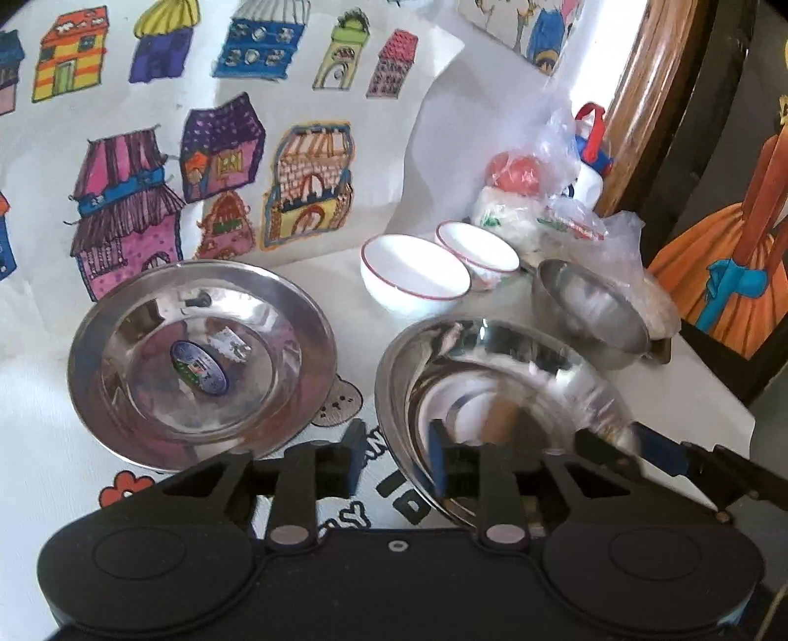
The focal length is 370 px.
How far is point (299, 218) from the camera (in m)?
0.273
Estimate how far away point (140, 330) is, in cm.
19.1
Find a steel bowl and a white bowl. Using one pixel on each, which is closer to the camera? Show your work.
Steel bowl: pixel (198, 359), depth ≈ 20.1 cm
White bowl: pixel (417, 279), depth ≈ 30.9 cm
Comparison: 20.1 < 30.9
Closer: steel bowl
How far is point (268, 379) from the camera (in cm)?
20.7
